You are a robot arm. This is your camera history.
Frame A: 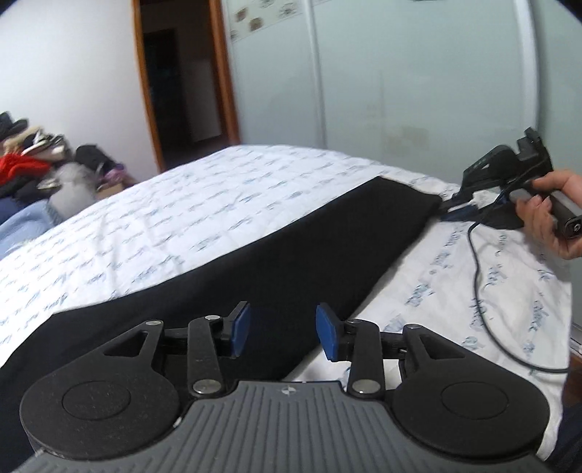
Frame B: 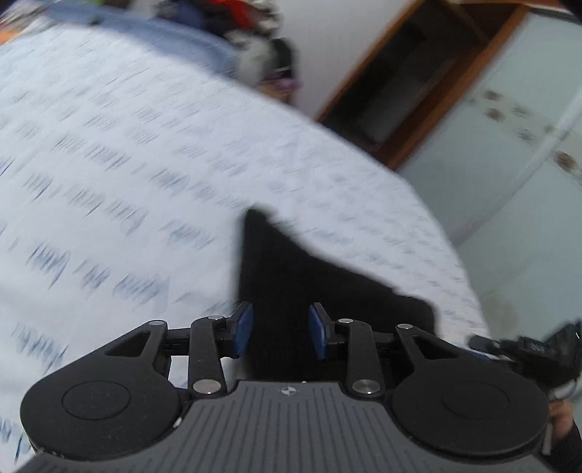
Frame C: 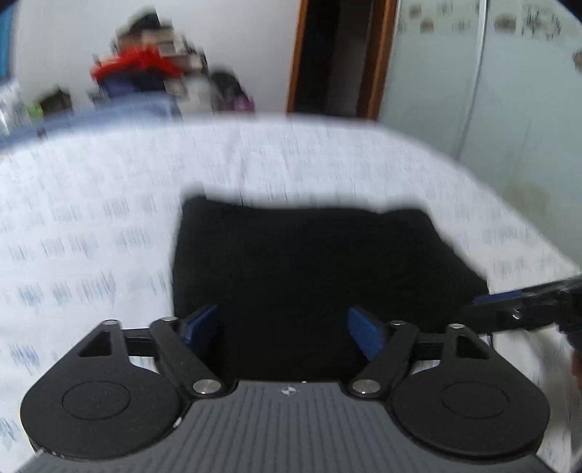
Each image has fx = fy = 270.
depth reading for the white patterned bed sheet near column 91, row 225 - 25 cm
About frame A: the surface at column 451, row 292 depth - 23 cm
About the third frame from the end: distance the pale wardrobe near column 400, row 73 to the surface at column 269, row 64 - 70 cm
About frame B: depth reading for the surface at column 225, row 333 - 10 cm
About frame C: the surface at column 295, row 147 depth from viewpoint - 52 cm
